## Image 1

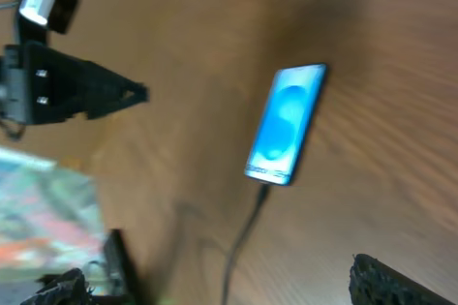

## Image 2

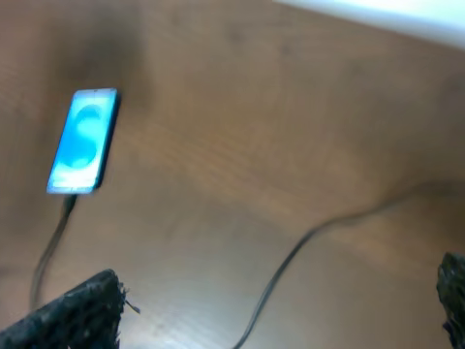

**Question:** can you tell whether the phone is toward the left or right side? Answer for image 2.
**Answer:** Left.

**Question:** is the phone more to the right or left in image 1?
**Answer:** Right.

